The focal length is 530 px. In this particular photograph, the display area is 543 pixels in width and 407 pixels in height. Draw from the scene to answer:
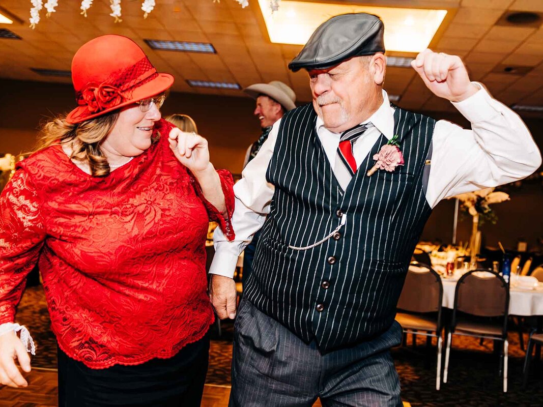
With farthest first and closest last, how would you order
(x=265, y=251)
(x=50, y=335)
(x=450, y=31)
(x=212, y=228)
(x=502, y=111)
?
(x=212, y=228), (x=450, y=31), (x=50, y=335), (x=265, y=251), (x=502, y=111)

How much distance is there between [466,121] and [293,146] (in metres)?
11.0

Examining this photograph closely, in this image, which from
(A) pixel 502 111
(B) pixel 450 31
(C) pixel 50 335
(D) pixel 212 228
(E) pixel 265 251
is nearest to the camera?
(A) pixel 502 111

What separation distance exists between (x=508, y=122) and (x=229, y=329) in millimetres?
4534

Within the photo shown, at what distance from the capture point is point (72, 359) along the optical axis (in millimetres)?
1520

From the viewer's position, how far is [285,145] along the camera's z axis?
65.8 inches

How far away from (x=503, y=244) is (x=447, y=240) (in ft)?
4.09

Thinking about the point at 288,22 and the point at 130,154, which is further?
the point at 288,22

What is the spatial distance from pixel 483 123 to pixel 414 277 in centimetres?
327

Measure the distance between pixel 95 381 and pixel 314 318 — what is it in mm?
639

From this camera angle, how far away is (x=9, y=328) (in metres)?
1.43

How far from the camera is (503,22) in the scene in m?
5.87

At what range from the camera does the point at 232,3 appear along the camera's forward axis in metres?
5.87

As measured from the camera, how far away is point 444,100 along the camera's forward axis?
407 inches

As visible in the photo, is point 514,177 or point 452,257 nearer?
point 514,177

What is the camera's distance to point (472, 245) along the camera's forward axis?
613cm

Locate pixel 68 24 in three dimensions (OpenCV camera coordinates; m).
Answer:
(-2.73, -2.41, 7.18)

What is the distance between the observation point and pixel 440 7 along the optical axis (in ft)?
18.2

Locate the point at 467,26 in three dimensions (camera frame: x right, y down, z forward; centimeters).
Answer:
(224, -202, 606)

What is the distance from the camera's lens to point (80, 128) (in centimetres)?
154

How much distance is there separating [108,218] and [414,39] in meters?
6.38

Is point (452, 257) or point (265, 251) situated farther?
point (452, 257)

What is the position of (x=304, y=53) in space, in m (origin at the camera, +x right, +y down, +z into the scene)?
(0.09, -0.43, 1.52)
